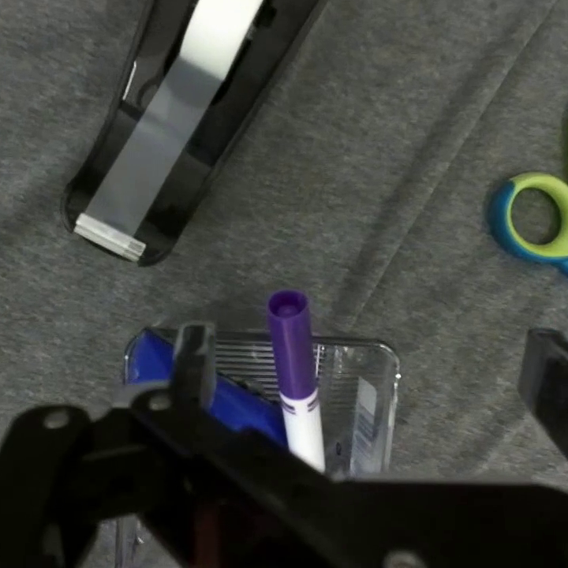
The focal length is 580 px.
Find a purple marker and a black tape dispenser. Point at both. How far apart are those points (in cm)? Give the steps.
Purple marker: at (288, 302), depth ~ 18.6 cm
Black tape dispenser: at (214, 46), depth ~ 20.9 cm
Offset in the image plane ~ 9.5 cm
Depth offset = 20.9 - 18.6 = 2.3 cm
Total distance = sqrt(offset in the image plane**2 + depth offset**2) = sqrt(9.5**2 + 2.3**2) = 9.8 cm
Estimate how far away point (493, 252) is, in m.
0.293
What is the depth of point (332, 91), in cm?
27.3
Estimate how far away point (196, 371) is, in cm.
13.0
